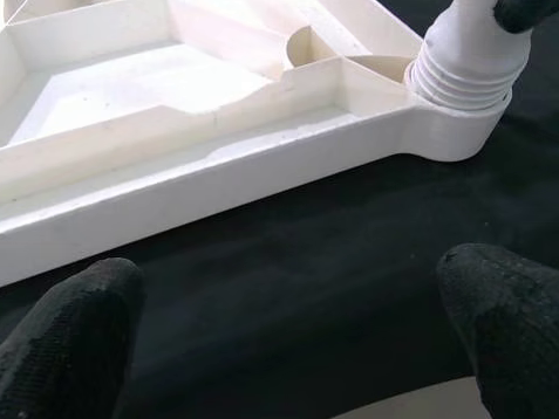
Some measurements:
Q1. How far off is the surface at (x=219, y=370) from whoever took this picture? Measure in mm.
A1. 206 mm

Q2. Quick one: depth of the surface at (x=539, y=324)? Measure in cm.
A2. 7.0 cm

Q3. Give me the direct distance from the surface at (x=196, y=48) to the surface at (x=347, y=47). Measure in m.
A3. 0.102 m

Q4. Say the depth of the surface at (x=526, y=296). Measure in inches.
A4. 3.0 in

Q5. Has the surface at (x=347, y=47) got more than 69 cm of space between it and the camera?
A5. no

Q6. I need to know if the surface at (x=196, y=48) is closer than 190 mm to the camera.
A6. no

